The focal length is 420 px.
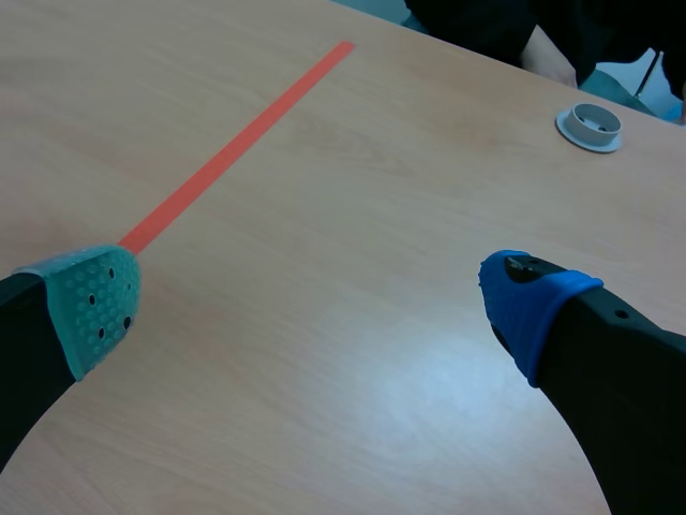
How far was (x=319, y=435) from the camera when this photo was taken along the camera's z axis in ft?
0.87

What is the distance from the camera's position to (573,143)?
0.49 m

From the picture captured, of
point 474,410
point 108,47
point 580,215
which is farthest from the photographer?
point 108,47

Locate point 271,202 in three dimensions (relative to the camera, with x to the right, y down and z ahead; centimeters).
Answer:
(-6.9, -4.7, 37.1)

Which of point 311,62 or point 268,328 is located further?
point 311,62

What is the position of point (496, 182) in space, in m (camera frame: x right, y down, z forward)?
(0.151, -0.074, 0.429)

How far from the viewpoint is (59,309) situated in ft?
0.27

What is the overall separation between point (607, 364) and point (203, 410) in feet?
0.81

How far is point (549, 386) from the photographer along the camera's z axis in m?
0.09

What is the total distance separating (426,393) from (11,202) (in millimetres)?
357

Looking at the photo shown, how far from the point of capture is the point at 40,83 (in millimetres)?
422

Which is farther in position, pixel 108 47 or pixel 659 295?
pixel 108 47

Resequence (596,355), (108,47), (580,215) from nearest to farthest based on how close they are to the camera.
(596,355), (580,215), (108,47)

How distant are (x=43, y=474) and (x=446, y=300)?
11.16 inches

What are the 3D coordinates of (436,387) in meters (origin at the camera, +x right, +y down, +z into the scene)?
(0.061, 0.093, 0.292)

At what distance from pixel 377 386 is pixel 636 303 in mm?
247

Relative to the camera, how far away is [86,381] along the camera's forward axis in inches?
10.37

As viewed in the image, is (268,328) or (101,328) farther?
(268,328)

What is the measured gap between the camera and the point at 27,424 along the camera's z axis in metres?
0.08

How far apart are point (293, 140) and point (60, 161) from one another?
20.9 cm

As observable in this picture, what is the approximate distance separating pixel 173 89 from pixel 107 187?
149 millimetres

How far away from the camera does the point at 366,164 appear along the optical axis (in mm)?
417

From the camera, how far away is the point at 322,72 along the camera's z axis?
0.50 m
